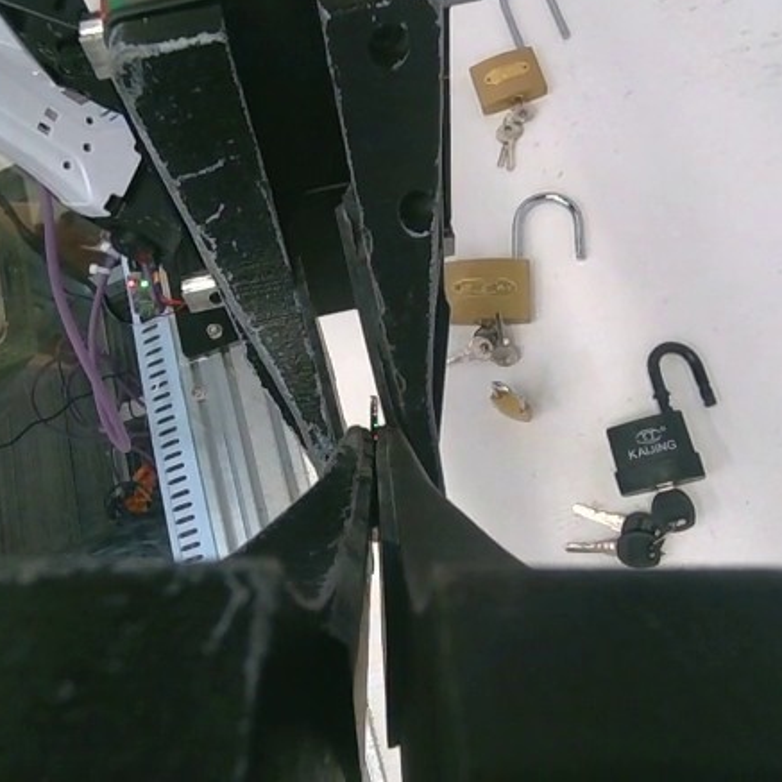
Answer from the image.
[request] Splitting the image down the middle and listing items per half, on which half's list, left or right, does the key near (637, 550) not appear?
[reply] left
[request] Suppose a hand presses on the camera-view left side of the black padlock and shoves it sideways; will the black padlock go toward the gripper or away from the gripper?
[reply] away from the gripper
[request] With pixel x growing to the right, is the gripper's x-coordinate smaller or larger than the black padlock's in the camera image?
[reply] smaller
